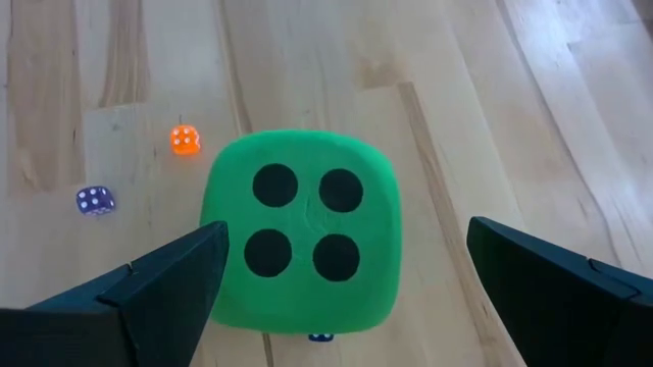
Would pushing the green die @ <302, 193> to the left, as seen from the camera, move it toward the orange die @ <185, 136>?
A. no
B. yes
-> B.
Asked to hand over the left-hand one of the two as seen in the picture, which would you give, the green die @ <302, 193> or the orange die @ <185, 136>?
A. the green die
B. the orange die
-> B.
